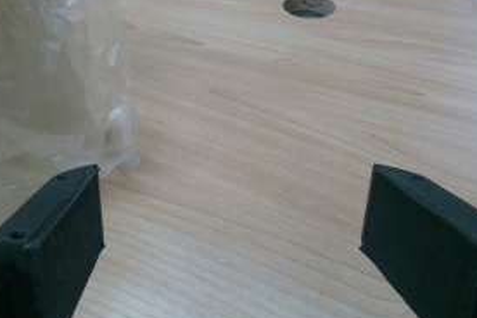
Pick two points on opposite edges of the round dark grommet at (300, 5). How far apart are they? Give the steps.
True size ≈ 4.9 cm
Edges: (282, 5), (334, 5)
Size in the image = 334 - 282 = 52 px
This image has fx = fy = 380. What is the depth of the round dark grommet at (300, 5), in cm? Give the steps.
Distance = focal length × true size / size in the image = 380 × 4.9 / 52 = 35.8 cm
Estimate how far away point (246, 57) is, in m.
0.307
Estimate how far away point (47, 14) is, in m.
0.153
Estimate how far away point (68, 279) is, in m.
0.076
